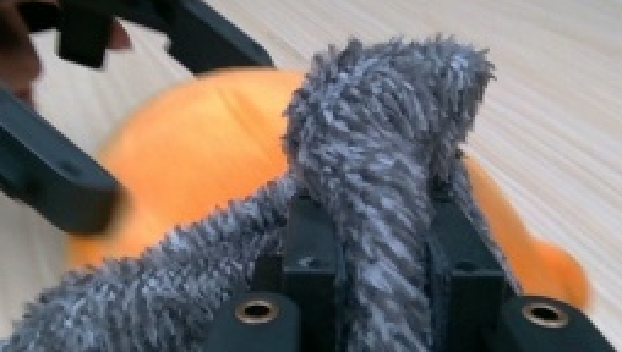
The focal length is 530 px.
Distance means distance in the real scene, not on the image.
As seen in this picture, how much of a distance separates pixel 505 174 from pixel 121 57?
0.305 meters

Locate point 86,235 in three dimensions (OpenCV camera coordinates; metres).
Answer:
(-0.050, 0.014, 0.119)

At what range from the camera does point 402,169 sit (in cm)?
8.5

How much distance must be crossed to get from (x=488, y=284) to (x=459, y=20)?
1.404 ft

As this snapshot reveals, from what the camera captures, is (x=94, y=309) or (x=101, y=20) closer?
(x=94, y=309)

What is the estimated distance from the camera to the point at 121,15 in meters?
0.187

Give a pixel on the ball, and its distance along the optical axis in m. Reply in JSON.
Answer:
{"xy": [192, 155], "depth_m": 0.123}

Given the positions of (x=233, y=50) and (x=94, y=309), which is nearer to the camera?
(x=94, y=309)

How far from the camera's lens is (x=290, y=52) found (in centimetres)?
42.0

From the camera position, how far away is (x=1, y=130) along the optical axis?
0.126 meters

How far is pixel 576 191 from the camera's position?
28.3 centimetres

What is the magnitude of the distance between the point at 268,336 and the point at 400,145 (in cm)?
4.0

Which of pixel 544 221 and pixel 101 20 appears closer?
pixel 101 20

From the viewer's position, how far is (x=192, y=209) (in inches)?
4.45

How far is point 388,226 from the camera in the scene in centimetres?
8.1

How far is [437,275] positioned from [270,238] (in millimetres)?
32

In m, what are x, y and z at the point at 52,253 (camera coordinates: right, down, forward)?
(-0.127, 0.038, 0.261)

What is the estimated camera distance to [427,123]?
90 millimetres
